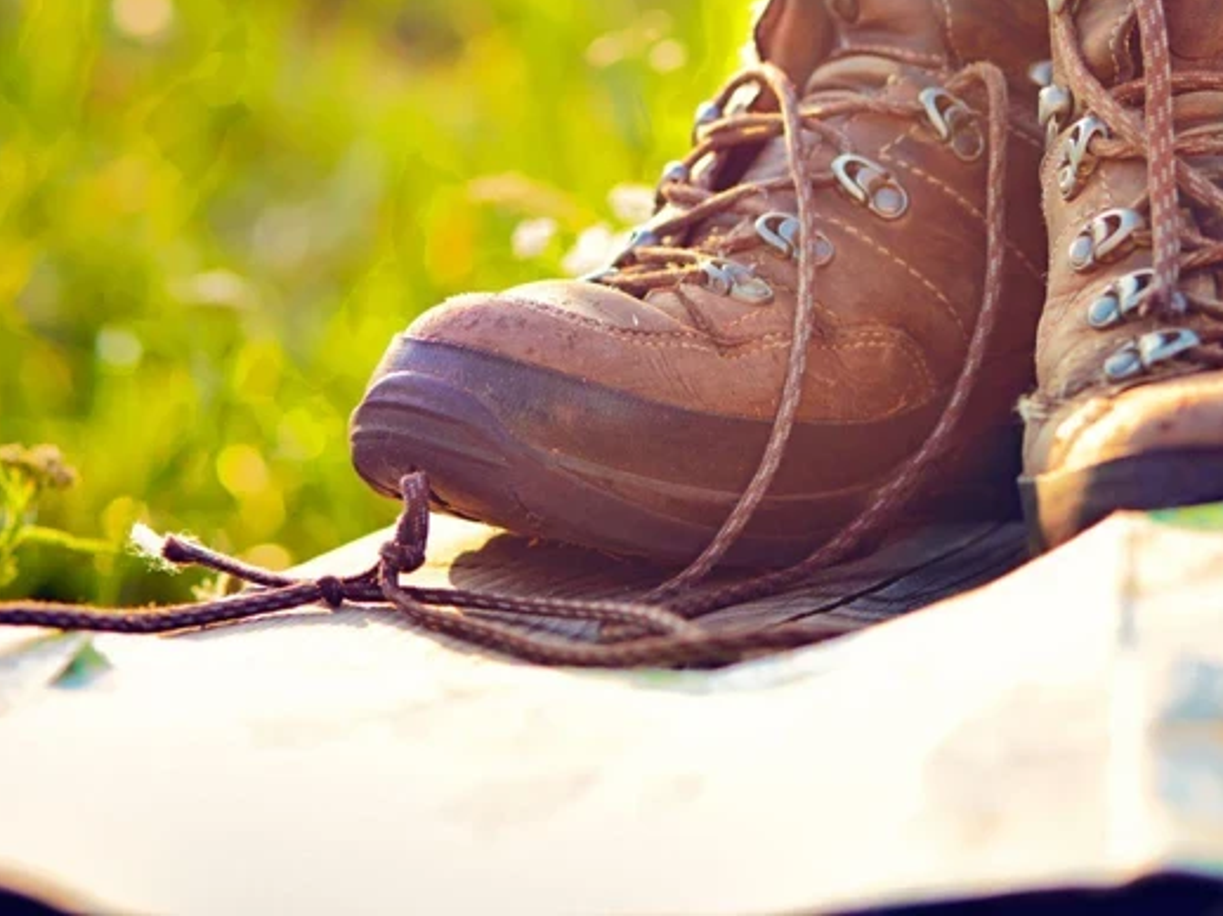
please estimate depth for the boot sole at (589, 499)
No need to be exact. 29 in.
